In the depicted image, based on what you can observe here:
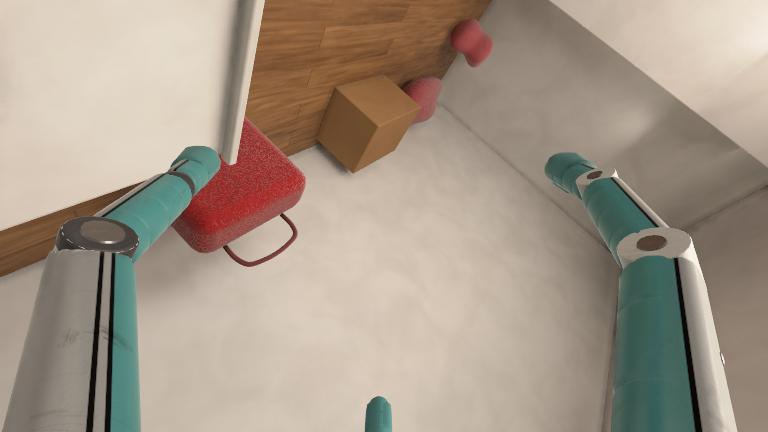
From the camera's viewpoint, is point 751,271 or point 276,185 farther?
point 751,271

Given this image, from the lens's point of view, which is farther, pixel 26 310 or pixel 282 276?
pixel 282 276

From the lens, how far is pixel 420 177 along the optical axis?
3.227 metres

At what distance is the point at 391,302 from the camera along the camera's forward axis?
2263 mm

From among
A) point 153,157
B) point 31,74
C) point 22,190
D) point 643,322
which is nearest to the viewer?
point 643,322

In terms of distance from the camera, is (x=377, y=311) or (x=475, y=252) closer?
(x=377, y=311)

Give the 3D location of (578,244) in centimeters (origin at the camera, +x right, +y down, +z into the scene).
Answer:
(214.4, 31.4, 375.6)

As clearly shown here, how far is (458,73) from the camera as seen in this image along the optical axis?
4022 millimetres

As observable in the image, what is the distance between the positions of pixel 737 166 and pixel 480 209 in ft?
7.353

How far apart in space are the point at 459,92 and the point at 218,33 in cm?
397.4

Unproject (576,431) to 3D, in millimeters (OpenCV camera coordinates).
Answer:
(1294, 1449, 2291)

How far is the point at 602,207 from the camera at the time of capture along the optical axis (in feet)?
0.341

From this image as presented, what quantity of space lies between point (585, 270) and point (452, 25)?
2771mm

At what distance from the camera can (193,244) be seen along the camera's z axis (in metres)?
1.340

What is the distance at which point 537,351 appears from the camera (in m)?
2.565

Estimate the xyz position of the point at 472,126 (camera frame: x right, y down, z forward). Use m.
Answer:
(1.094, -1.106, 4.212)

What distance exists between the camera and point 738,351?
80.21 inches

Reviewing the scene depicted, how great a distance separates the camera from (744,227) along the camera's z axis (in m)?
2.789

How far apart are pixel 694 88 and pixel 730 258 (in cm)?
134.5

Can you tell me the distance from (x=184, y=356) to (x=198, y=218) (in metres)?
0.766

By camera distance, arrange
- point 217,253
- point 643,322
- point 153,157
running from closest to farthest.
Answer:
point 643,322, point 153,157, point 217,253

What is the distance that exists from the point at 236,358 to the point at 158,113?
148.2cm

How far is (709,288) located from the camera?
2.590 m
